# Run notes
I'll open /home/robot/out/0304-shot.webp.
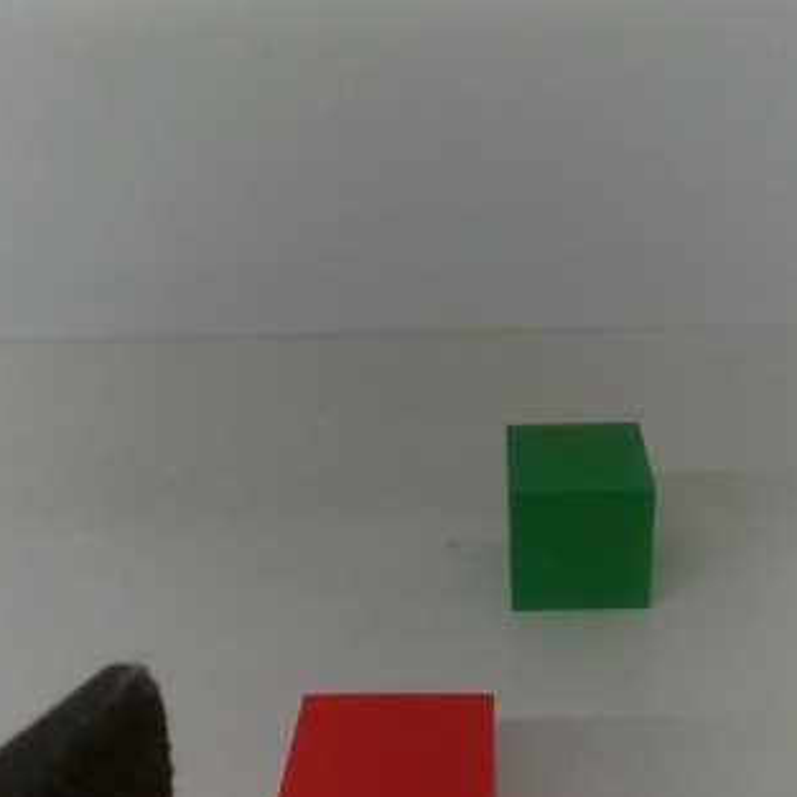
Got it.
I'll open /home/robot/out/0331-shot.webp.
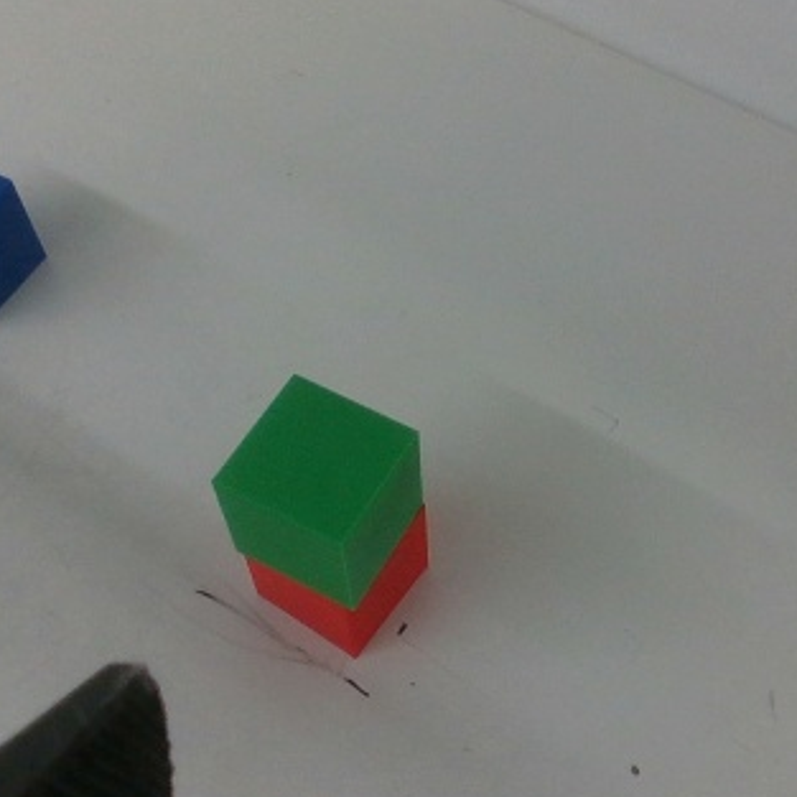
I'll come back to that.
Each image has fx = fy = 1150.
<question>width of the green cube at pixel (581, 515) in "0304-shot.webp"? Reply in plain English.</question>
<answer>About 5.0cm, judging by the image.</answer>
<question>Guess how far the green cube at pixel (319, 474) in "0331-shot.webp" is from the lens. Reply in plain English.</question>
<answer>38.1cm.</answer>
